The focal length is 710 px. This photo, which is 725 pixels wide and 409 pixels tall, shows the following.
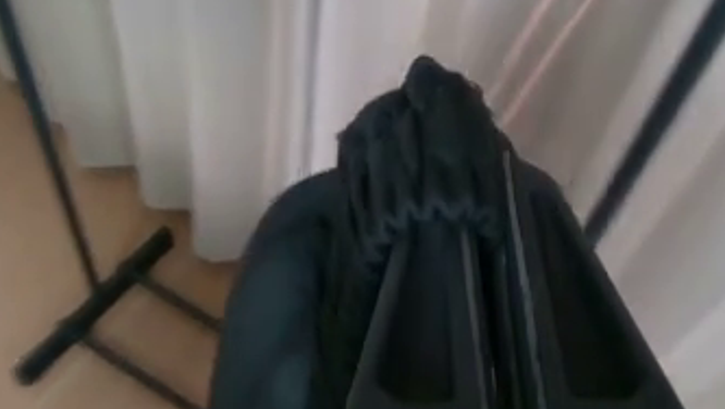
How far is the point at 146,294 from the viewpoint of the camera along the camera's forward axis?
1.526m

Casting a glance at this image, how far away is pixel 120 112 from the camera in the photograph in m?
1.557

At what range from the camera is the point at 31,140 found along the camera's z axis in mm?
1742

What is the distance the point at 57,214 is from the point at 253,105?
65.4 cm

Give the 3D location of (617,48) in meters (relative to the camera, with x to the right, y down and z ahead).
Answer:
(0.275, -0.168, 0.749)

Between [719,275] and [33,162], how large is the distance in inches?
58.12

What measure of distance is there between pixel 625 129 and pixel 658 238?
0.245 meters

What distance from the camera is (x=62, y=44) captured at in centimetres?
141.1

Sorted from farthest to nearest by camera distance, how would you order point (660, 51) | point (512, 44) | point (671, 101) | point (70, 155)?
point (70, 155)
point (512, 44)
point (660, 51)
point (671, 101)

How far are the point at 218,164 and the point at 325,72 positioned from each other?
0.412 metres

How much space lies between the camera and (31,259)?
1551mm

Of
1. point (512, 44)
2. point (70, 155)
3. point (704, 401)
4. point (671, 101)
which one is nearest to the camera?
point (671, 101)

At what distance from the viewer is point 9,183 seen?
1.663 meters

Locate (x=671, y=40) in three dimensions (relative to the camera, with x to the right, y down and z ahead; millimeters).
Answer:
(311, -166, 693)

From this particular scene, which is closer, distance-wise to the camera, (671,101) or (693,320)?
(671,101)

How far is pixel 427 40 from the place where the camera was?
35.72 inches

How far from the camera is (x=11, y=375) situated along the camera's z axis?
1.390 m

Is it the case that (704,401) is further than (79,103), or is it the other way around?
(79,103)

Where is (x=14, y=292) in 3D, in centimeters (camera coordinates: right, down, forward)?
(-69.7, 17.7, 149.9)

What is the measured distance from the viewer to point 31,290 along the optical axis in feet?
4.943

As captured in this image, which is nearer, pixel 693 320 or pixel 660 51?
pixel 660 51

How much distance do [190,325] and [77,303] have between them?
0.231m

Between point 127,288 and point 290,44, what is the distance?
76.3cm
